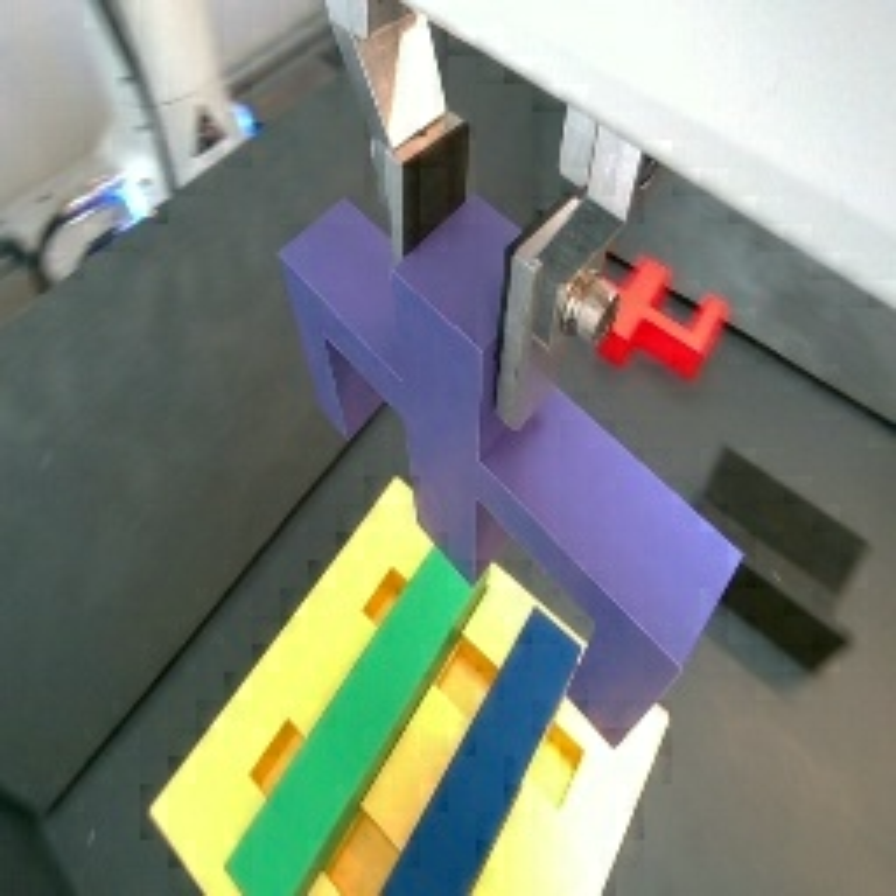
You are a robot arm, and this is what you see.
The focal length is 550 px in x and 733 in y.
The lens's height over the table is 41.0 centimetres.
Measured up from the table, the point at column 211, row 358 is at 9.5 centimetres.
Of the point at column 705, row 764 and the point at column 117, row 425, the point at column 705, row 764 is lower.
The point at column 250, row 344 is 8.6 centimetres above the table.
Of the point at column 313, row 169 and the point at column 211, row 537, the point at column 211, row 537 is lower.
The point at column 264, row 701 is 5.3 centimetres above the table.
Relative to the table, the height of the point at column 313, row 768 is 7.9 centimetres.
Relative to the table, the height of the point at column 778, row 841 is 0.0 centimetres.
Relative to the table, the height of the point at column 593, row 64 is 37.5 centimetres.
